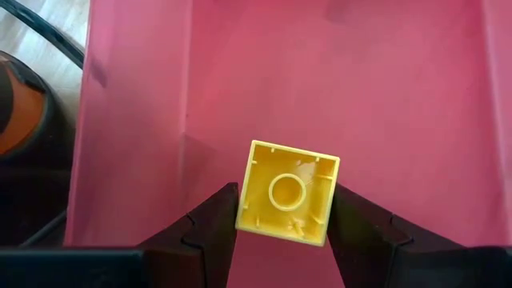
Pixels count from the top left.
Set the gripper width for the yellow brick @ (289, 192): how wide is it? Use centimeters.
3.1cm
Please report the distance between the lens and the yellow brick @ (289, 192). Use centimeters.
9.5cm
